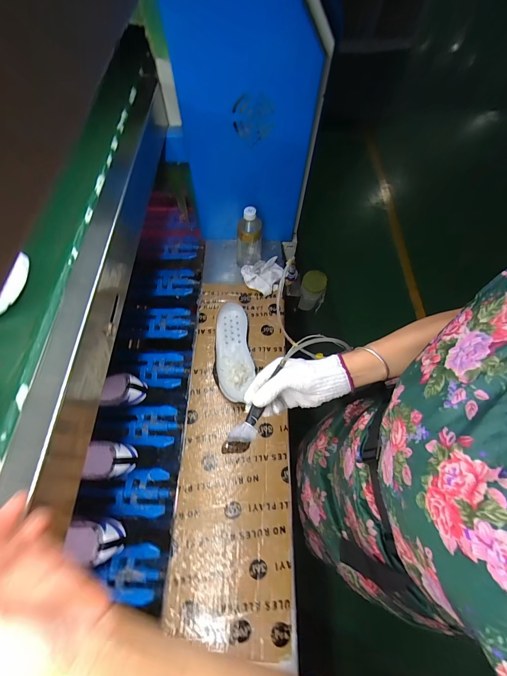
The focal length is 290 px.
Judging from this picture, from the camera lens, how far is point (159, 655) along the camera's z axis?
0.626ft

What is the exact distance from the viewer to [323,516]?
51.7cm

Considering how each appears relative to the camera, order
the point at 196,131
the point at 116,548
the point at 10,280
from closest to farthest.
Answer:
the point at 10,280, the point at 116,548, the point at 196,131

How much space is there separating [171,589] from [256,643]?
0.167 m

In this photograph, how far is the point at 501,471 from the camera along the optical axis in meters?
0.183

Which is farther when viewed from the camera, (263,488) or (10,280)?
(263,488)

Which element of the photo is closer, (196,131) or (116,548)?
(116,548)

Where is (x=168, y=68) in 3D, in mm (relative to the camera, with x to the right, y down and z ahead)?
(-149, -469, 508)

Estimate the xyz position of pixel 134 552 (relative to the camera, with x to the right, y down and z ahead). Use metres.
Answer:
(-0.232, 0.420, 0.570)

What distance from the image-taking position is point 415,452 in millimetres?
251

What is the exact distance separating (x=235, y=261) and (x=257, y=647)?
0.825 meters

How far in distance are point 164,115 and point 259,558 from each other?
0.900 m

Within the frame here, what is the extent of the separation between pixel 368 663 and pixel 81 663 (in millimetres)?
1272

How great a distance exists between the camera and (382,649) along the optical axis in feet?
3.228

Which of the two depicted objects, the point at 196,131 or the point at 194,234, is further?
the point at 194,234

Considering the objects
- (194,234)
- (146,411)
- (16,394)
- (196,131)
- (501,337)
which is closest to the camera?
(501,337)

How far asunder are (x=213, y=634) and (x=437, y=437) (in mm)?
535

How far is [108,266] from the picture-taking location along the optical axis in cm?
76.7

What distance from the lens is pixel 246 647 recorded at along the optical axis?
1.582 ft

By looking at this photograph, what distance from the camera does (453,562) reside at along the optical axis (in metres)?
0.196

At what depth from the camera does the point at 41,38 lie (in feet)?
1.037

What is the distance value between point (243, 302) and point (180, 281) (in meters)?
0.207

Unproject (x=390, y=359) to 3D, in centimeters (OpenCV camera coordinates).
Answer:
(20.1, 3.2, 43.0)
